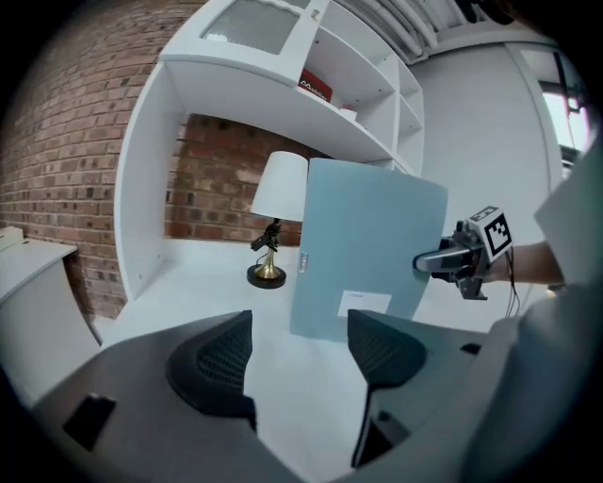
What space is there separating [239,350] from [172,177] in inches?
23.95

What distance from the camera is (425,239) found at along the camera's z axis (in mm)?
190

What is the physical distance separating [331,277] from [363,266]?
5.5 cm

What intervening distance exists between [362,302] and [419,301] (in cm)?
11.6

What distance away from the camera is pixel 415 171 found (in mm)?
566

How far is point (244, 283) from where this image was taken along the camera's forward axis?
0.41 m

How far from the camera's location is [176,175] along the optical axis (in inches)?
15.52

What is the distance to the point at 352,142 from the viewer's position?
0.41m

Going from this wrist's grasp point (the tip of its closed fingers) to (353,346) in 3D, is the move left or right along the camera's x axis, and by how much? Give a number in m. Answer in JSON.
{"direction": "right", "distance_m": 0.026}

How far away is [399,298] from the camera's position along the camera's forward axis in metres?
0.22

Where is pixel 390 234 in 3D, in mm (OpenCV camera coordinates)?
(139, -10, 199)

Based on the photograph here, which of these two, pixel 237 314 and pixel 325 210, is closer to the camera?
pixel 237 314

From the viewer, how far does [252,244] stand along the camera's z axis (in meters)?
0.38

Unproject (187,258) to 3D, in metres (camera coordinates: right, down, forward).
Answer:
(-0.393, 0.063, 0.421)

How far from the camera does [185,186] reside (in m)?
0.42

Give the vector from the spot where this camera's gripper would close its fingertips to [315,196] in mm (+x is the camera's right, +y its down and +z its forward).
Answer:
(13, -119, 94)

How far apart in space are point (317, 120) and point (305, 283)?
42.7 centimetres

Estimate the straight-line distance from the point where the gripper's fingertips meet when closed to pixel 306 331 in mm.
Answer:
197

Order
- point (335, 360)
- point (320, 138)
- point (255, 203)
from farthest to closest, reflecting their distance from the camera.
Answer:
1. point (320, 138)
2. point (255, 203)
3. point (335, 360)

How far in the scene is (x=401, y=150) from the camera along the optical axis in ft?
2.01

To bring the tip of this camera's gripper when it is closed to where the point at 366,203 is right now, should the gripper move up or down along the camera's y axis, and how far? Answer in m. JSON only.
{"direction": "up", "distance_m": 0.108}

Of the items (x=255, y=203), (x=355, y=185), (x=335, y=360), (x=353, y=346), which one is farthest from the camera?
(x=255, y=203)

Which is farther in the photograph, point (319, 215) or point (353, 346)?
point (319, 215)

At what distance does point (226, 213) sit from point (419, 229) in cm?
59.0

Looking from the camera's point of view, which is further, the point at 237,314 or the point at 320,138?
the point at 320,138

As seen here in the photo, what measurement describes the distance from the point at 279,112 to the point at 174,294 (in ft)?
1.82

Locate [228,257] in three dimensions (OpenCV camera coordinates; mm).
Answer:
(-264, 59, 488)
